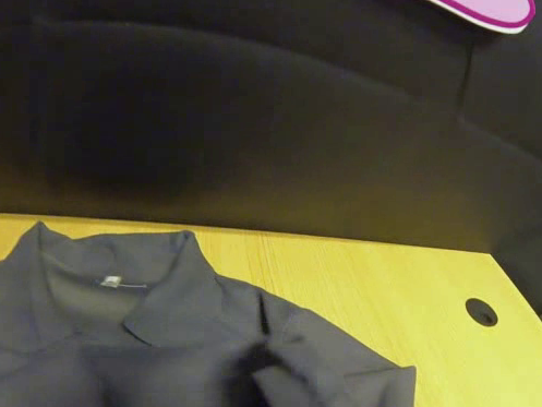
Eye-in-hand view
the shirt @ x=82, y=382 depth	8 inches
estimated depth of the point at x=505, y=154	12 inches
the point at x=401, y=241 distance from viewpoint	18 inches
